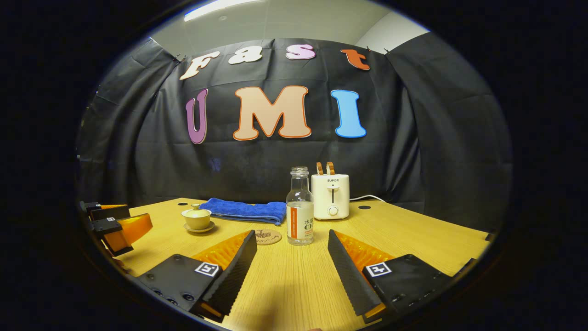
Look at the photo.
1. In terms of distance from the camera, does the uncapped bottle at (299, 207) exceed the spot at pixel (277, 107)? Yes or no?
no
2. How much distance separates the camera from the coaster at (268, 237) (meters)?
I'd estimate 0.348m.
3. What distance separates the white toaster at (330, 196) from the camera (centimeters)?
It's roughly 46.5cm from the lens.
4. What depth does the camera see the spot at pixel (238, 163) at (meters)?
The camera is 0.702m from the spot at pixel (238, 163).
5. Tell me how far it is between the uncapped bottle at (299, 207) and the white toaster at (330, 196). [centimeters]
About 19.1cm.
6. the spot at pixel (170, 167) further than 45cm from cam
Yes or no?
yes
